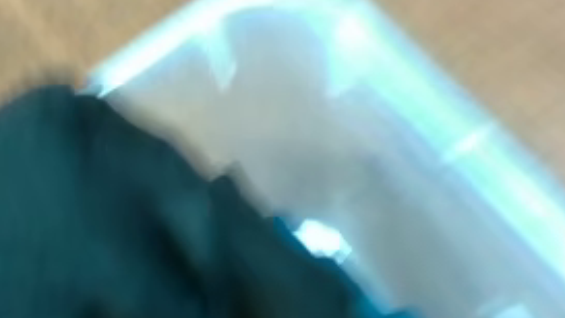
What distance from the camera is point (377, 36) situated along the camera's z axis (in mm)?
168

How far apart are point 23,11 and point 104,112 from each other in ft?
0.800

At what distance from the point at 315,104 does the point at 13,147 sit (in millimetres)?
86

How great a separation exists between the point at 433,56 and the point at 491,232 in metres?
0.183

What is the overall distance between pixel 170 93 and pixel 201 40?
0.057 ft

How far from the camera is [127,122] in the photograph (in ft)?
0.532

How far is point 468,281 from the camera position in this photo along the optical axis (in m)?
0.182

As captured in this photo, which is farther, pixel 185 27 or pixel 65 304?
pixel 185 27

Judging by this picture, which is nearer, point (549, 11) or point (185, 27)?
point (185, 27)

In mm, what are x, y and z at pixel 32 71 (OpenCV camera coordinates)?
(-135, -47, 350)

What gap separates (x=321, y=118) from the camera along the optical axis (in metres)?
0.203

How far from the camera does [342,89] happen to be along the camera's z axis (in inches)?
7.28

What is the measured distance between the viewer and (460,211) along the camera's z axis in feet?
0.542

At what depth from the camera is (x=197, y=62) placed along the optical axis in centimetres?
18.0

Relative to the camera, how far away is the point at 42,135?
0.154 metres

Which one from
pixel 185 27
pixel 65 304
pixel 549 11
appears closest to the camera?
pixel 65 304

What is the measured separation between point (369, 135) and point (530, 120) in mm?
148

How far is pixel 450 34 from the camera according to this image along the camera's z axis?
1.092 ft

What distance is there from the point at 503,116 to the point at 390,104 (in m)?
0.160

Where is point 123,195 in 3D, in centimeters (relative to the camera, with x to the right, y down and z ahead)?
(-3.7, 0.8, 15.1)

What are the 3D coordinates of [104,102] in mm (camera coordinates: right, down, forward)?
(-45, -14, 165)

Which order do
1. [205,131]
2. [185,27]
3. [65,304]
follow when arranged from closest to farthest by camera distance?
1. [65,304]
2. [185,27]
3. [205,131]

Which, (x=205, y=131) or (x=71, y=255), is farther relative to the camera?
(x=205, y=131)
